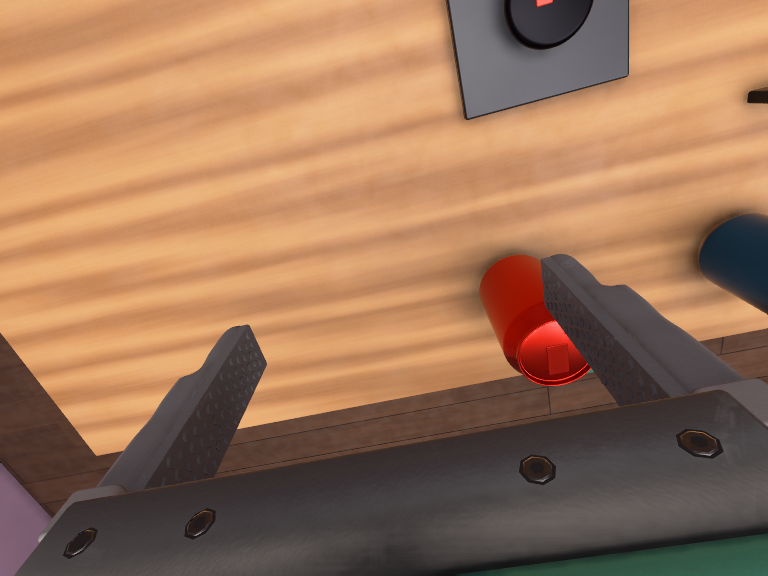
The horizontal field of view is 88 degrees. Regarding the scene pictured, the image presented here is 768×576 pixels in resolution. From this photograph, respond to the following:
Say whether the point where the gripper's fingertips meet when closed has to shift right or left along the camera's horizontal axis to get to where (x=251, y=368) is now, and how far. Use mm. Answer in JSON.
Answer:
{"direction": "left", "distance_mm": 53}

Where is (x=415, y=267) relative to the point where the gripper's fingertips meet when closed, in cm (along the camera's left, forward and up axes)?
(-2.5, 21.5, 2.9)

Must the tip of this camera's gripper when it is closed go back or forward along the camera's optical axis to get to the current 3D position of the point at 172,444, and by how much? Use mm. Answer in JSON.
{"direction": "back", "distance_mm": 52}

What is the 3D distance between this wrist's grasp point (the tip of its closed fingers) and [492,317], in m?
0.182

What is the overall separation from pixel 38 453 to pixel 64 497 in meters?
0.257

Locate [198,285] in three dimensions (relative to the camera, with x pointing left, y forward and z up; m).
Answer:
(0.176, 0.378, 0.002)

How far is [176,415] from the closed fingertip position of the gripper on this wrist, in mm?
79

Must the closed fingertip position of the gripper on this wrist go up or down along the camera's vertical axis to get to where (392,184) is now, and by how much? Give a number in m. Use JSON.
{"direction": "up", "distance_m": 0.097}

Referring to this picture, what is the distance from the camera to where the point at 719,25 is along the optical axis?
11.16 inches

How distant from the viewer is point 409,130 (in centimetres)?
31.7

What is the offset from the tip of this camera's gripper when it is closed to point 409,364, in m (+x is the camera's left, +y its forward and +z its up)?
(-0.023, 0.261, -0.069)

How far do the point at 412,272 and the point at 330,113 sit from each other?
0.497 ft

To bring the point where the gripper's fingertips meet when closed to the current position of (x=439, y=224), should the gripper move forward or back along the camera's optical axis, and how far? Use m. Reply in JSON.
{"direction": "forward", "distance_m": 0.197}

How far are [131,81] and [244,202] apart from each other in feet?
0.387

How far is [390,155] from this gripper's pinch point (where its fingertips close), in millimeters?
209

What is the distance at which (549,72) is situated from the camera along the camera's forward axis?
0.289 m

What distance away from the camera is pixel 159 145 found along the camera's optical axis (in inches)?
12.78

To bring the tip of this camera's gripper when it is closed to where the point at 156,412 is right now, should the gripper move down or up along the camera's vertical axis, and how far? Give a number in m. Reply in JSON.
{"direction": "down", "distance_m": 0.026}

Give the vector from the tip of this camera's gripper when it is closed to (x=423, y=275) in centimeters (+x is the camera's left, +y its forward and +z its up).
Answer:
(-3.3, 21.8, 2.2)

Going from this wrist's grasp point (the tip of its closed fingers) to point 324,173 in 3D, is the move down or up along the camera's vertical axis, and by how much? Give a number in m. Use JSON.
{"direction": "up", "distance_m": 0.106}
